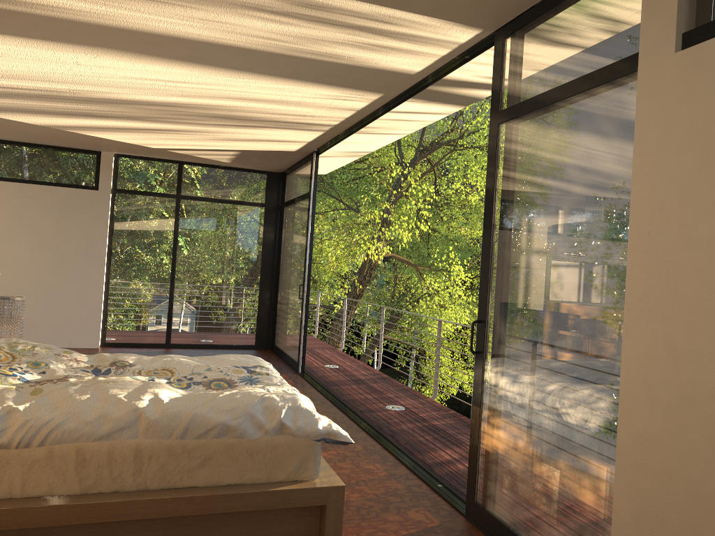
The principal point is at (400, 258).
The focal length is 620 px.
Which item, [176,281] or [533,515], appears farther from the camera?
[176,281]

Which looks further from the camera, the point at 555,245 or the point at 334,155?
the point at 334,155

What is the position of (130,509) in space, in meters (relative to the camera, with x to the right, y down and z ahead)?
(-1.04, 0.97, 2.39)

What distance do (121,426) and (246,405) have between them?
50cm

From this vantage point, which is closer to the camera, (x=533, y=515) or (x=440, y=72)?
(x=533, y=515)

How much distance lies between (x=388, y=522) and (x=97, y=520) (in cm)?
130

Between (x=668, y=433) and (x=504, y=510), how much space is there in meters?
1.13

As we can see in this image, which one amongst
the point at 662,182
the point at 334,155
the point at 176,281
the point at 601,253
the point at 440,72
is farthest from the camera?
the point at 176,281

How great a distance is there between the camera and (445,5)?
275 centimetres

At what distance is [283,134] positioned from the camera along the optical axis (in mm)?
5682

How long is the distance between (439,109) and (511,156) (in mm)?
2372

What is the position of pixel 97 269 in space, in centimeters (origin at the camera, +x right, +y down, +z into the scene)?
(-381, 14, 775)

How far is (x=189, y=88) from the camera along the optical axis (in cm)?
381

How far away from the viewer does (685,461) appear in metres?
1.84

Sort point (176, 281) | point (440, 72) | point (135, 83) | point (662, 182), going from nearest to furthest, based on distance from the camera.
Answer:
point (662, 182) → point (135, 83) → point (440, 72) → point (176, 281)

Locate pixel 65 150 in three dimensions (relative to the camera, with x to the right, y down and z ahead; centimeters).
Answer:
(-417, -135, 768)

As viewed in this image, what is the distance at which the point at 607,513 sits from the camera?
2179mm

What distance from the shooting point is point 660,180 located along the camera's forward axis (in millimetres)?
2006

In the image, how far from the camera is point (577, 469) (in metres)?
2.34

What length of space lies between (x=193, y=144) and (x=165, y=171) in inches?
101

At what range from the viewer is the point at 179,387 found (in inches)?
118

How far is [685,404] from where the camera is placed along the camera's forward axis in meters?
1.85

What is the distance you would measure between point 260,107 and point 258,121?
1.69 ft
